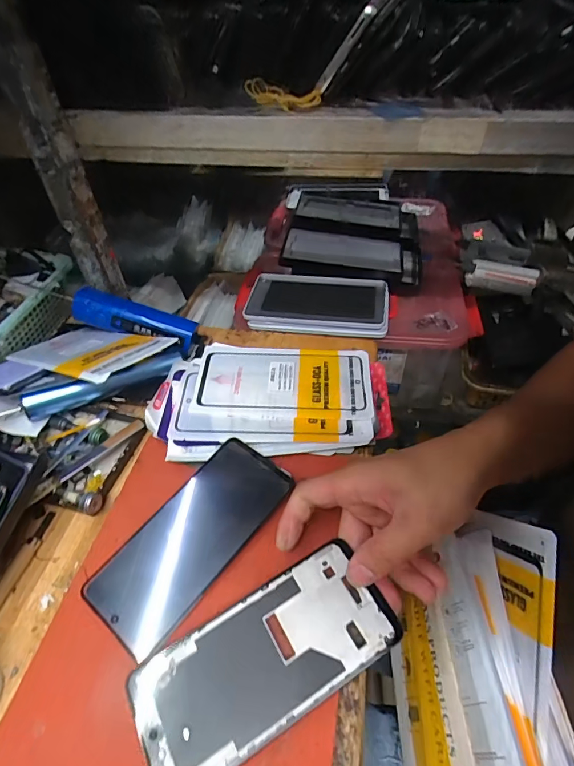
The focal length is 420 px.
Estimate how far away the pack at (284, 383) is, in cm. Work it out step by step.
Opposite edges: (200, 375), (370, 383)
True size: about 17.5 cm
Size in pixels = sqrt((370 - 200)^2 + (383 - 375)^2) = 170 px
Distance = focal length * true size / size in pixels = 420 * 17.5 / 170 = 43.2 cm
